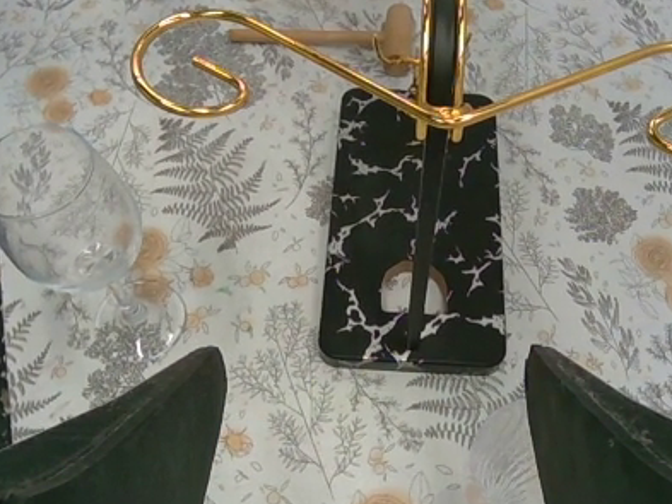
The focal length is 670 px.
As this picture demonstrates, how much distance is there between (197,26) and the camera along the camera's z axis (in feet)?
2.26

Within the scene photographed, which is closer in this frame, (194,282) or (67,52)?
(194,282)

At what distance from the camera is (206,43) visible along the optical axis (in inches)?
26.63

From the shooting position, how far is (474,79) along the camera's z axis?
25.48 inches

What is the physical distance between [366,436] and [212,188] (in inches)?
9.92

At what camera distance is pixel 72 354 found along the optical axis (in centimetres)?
51.8

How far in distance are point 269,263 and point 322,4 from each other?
1.005 feet

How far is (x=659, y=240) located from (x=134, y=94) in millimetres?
491

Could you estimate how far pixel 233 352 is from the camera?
515mm

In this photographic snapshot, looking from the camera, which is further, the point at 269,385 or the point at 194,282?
the point at 194,282

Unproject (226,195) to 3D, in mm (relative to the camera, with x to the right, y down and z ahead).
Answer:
(-93, -48, 586)

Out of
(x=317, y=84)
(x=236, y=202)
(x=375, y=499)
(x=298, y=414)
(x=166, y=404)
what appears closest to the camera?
(x=166, y=404)

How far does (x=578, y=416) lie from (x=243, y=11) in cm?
66.3

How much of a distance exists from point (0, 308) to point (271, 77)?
0.31 m

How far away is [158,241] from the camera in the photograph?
1.856ft

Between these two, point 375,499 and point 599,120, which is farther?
point 599,120

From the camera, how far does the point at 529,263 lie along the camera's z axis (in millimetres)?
545

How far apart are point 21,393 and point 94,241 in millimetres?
185

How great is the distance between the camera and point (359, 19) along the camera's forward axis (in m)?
0.69

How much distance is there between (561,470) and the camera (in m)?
0.12

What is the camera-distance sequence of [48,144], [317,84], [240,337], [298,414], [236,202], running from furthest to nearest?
[317,84] → [236,202] → [240,337] → [298,414] → [48,144]

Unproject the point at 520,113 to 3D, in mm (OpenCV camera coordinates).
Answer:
(174, -130, 625)

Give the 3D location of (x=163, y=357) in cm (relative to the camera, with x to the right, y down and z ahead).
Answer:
(-13.0, 8.1, 51.5)
